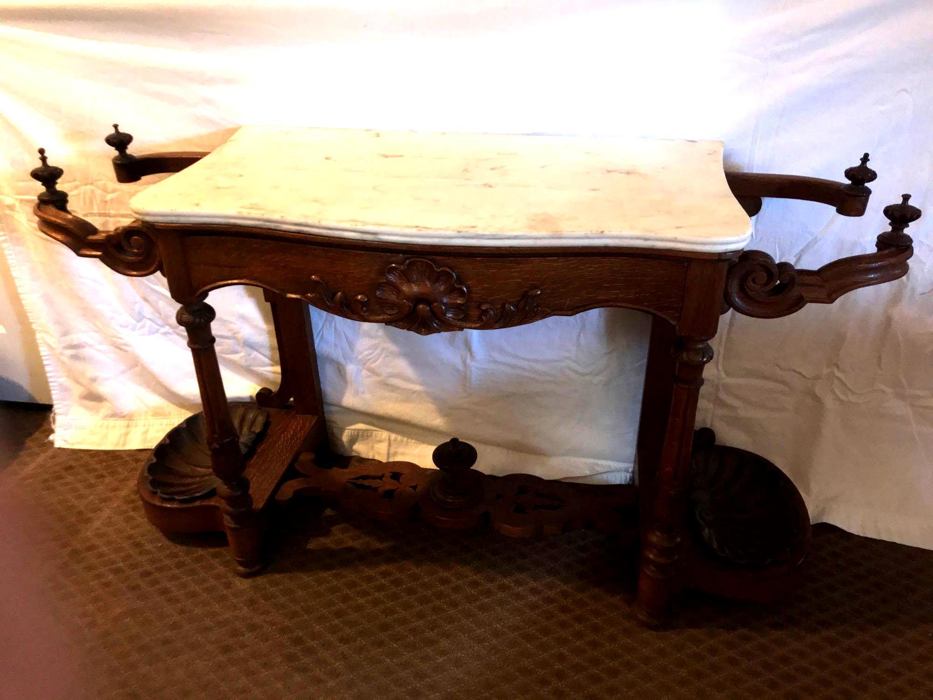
Query: How distant is the pierced wood carving seen at (490,503) from the antique oak console table seen at (476,275) (metres)?
Result: 0.60 meters
Query: For this image, determine the depth of the veined marble slab. [metres]
Result: 1.56 meters
Query: Depth to the antique oak console table, please. [metres]
Result: 1.50 meters
